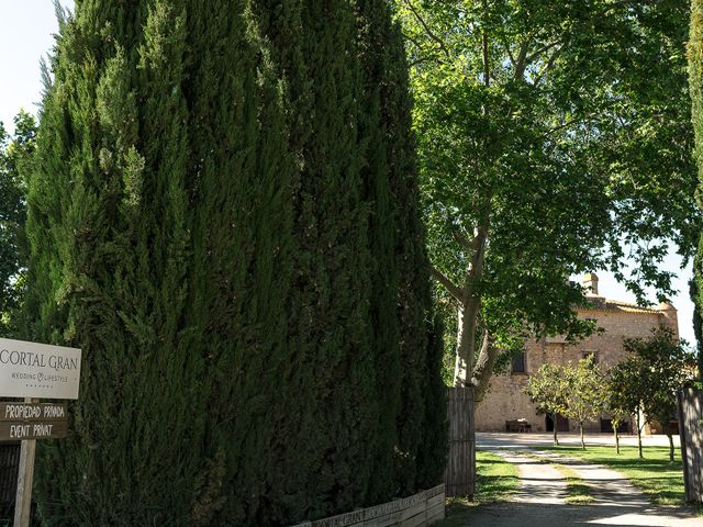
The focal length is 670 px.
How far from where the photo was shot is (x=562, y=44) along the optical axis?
1505 cm

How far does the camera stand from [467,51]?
1808cm

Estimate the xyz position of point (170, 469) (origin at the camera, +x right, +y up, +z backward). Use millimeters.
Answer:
(-1383, -1577, -5098)

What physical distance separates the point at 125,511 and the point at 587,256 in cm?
1177

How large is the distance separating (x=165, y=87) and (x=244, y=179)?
100 cm

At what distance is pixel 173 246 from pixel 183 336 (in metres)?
0.71

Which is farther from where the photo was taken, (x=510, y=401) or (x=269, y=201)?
(x=510, y=401)

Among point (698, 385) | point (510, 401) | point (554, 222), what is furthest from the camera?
point (510, 401)

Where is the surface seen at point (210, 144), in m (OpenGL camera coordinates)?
(-1.21, 1.02, -5.69)

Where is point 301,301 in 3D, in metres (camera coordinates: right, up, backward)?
(-0.51, -0.38, -6.75)

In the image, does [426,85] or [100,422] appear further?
[426,85]

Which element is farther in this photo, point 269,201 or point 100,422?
point 269,201

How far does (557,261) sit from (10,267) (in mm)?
10940

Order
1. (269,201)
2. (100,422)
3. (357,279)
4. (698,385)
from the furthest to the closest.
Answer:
(698,385), (357,279), (269,201), (100,422)

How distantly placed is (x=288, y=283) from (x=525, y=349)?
1872 inches

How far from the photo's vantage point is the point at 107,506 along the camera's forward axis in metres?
4.92

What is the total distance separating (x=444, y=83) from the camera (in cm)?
1516

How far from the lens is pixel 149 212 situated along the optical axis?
17.4ft

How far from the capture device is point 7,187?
13.7 metres

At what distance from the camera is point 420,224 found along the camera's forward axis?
9.73 m

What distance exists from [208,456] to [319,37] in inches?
191

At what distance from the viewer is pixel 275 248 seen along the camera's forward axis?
6.30 m

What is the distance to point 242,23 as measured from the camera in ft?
20.1
